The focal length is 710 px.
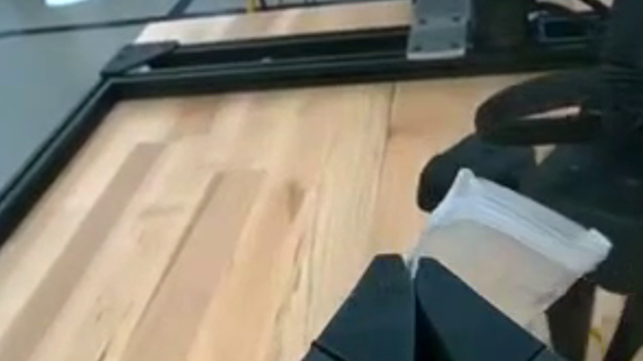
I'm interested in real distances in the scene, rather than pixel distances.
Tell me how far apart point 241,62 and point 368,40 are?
0.124m

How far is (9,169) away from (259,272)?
1.870m

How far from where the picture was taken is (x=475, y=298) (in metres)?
0.088

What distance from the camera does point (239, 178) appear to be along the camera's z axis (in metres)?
0.539

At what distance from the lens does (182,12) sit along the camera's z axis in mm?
2933

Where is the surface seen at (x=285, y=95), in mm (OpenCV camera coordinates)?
(-31, -76, 630)

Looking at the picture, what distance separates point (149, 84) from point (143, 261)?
0.799ft

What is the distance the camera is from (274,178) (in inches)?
20.86

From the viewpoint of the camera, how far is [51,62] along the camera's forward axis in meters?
2.714

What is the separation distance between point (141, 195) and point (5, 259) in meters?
0.104

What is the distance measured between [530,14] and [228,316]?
0.348 m

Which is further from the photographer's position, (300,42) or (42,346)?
(300,42)

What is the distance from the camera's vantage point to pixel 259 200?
510 mm

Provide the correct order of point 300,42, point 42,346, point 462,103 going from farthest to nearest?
point 300,42 → point 462,103 → point 42,346

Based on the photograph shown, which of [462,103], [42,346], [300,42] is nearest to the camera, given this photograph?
[42,346]

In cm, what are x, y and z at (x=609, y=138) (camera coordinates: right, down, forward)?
(9.8, -1.4, 23.7)

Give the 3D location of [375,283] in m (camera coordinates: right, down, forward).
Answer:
(0.007, 0.014, 0.094)

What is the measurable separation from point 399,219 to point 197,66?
29.9 centimetres

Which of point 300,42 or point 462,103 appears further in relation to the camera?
point 300,42

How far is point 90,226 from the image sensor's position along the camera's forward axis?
52.3cm

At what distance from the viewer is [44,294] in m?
0.470

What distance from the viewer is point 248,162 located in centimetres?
55.3
